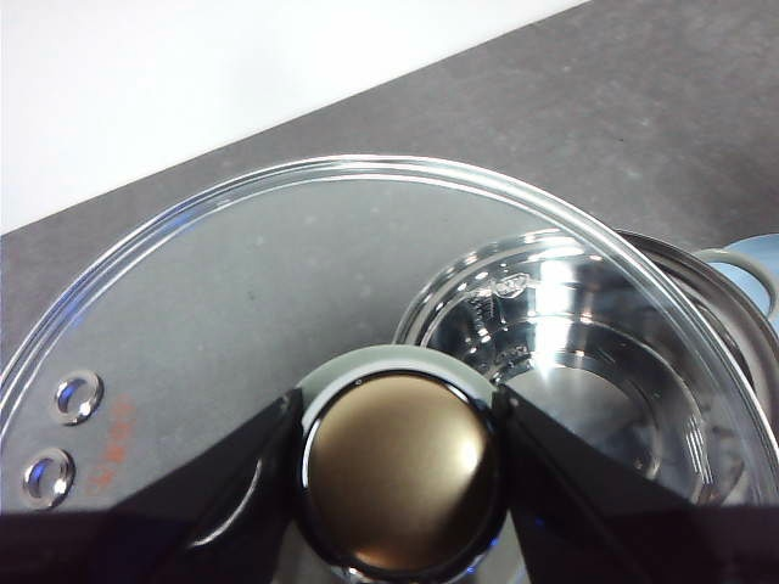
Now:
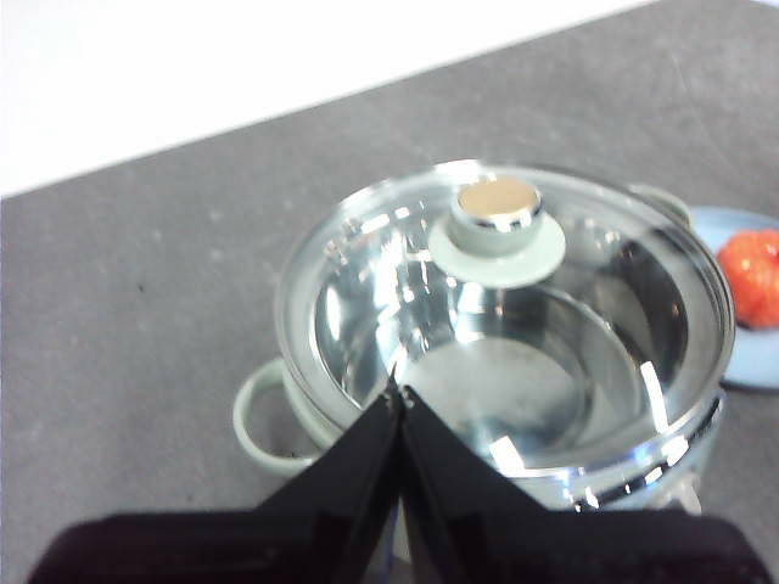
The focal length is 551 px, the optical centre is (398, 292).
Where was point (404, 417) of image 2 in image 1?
on the gripper
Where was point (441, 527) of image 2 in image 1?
on the gripper
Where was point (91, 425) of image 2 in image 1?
hidden
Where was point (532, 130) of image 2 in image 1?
[623, 115]
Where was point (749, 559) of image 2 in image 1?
on the gripper
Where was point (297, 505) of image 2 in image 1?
on the gripper
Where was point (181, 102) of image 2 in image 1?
[269, 88]
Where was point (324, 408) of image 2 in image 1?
hidden
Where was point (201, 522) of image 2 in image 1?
on the gripper
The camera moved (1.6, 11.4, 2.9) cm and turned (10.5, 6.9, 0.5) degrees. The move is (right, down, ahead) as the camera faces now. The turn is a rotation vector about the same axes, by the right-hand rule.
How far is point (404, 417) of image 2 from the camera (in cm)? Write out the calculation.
Same point in image 1: it moves with the camera, so can't triangulate
Estimated depth: about 11.2 cm
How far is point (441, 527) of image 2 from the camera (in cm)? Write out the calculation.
Same point in image 1: it moves with the camera, so can't triangulate
Estimated depth: about 7.7 cm
